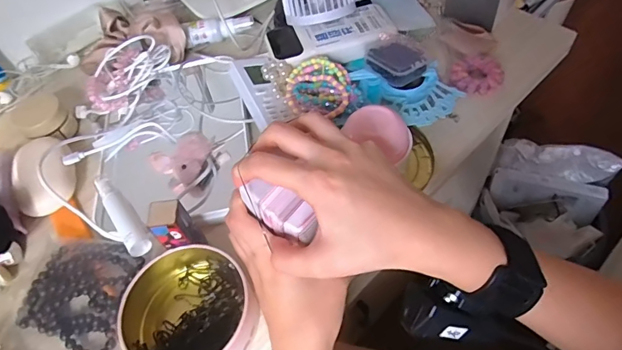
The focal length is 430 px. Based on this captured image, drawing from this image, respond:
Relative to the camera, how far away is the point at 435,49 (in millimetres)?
495

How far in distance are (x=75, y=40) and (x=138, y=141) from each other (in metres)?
0.207

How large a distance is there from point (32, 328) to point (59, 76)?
0.324m

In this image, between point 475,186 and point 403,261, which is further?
point 475,186

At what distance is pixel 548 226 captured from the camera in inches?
34.43

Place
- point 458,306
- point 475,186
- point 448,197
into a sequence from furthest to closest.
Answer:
point 448,197 → point 475,186 → point 458,306

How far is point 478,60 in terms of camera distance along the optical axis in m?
0.460

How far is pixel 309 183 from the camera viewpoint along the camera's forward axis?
0.267m

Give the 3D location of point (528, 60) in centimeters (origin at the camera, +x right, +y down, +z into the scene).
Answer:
(23.8, -12.6, 47.3)

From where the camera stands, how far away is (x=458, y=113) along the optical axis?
44.5cm

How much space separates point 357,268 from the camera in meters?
0.267

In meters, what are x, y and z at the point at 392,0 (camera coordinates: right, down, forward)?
(0.103, -0.220, 0.545)

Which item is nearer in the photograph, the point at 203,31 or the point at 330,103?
the point at 330,103

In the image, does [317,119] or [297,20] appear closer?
[317,119]

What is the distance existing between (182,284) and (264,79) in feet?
0.717

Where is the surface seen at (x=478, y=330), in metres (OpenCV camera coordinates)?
(0.118, 0.110, 0.307)

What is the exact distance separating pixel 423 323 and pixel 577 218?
732 millimetres

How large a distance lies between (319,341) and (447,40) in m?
0.368

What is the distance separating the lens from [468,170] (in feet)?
2.261

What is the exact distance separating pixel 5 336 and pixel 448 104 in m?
0.432

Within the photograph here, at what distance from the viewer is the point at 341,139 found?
29.7 cm

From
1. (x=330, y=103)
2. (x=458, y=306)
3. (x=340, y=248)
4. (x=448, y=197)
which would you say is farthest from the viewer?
(x=448, y=197)

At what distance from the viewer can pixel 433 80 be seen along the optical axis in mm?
457
